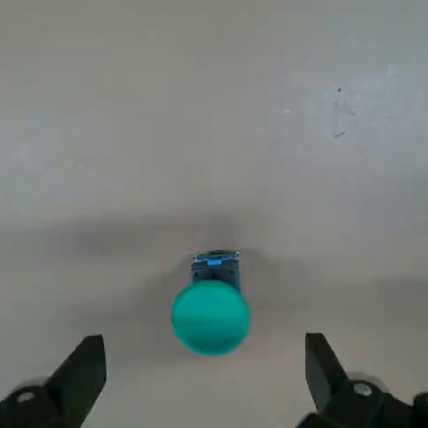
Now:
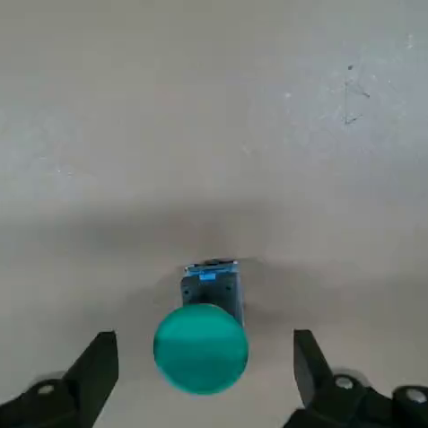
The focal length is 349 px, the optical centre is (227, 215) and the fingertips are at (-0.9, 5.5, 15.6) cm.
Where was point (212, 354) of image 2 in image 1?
[220, 320]
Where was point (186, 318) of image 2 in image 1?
[199, 290]
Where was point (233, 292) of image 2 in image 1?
[236, 276]
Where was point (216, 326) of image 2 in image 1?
[224, 296]
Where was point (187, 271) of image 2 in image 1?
[196, 258]
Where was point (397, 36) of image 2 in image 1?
[377, 66]
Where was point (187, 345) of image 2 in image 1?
[200, 312]
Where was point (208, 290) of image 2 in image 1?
[215, 272]
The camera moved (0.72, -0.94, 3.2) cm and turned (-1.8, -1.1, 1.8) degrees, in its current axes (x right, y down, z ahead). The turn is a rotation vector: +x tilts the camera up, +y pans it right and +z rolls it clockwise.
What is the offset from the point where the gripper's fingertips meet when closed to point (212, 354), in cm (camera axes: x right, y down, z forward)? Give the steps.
Match in image 1: (220, 320)
Lens distortion: small
Corrected for the turn = (220, 320) rotated by (1.8, 1.1, -1.8) degrees = (230, 308)
Parallax in y = 308 - 354 = -46 px
Pixels from centre = 308 - 215 = 93 px
Depth = (focal length * move down - pixels from centre * move ahead) / parallax = (349 * (-0.94) - 93 * 3.2) / (-46) = (-328.06 - 297.6) / (-46) = -625.66 / (-46) = 13.6 cm
Right of the camera = (x - centre x) * depth / focal length = (212 - 227) * 13.6 / 349 = -0.6 cm
Down from the camera = (y - centre y) * depth / focal length = (354 - 215) * 13.6 / 349 = 5.4 cm
Offset = (right, down, depth) - fingertips = (-0.6, 5.4, 13.6) - (-0.9, 5.5, 15.6) = (0.3, -0.1, -2.0) cm
Is that point where the fingertips would close? yes
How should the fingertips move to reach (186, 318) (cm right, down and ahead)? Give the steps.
Match in image 1: (199, 290)
Lens distortion: small
Corrected for the turn = (199, 290) rotated by (1.8, 1.1, -1.8) degrees = (208, 279)
Parallax in y = 279 - 318 = -39 px
Pixels from centre = 279 - 215 = 64 px
Depth = (focal length * move down - pixels from centre * move ahead) / parallax = (349 * (-0.94) - 64 * 3.2) / (-39) = (-328.06 - 204.8) / (-39) = -532.86 / (-39) = 13.7 cm
Right of the camera = (x - centre x) * depth / focal length = (186 - 227) * 13.7 / 349 = -1.6 cm
Down from the camera = (y - centre y) * depth / focal length = (318 - 215) * 13.7 / 349 = 4.0 cm
Offset = (right, down, depth) - fingertips = (-1.6, 4.0, 13.7) - (-0.9, 5.5, 15.6) = (-0.7, -1.5, -1.9) cm
Is that point where the fingertips would close? maybe
